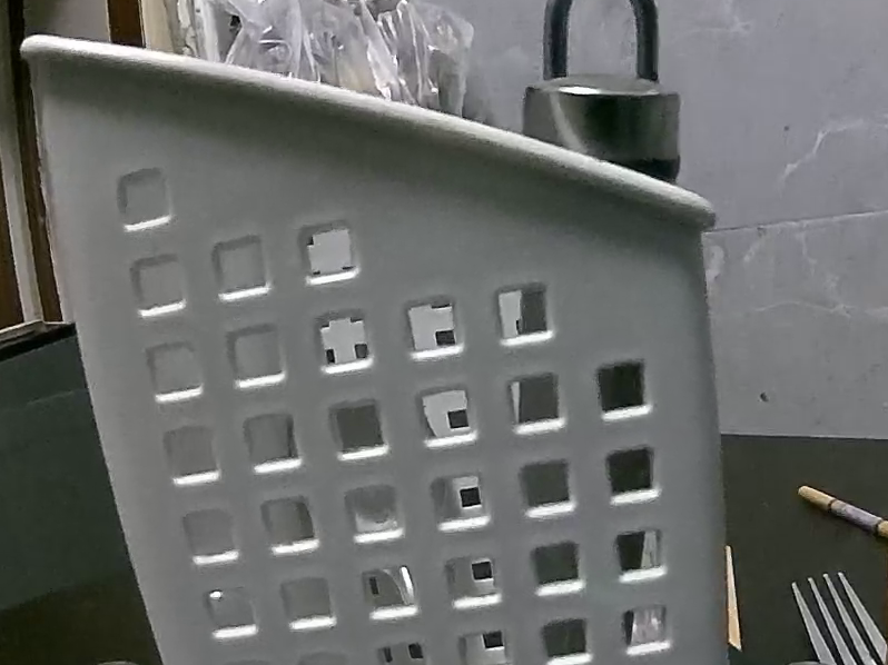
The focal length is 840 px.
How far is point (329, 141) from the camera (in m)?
0.081
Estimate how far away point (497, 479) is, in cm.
8.8
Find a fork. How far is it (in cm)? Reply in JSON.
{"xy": [858, 634], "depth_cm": 24.1}
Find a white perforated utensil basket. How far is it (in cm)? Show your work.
Location: (401, 363)
Edge pixels: (106, 457), (716, 426)
Apparent span = √((716 - 106)² + (457 - 426)²) = 611 px
True span ≈ 6.7 cm
Distance = focal length · true span / apparent span = 840 · 6.7 / 611 = 9.2 cm
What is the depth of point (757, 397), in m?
0.543
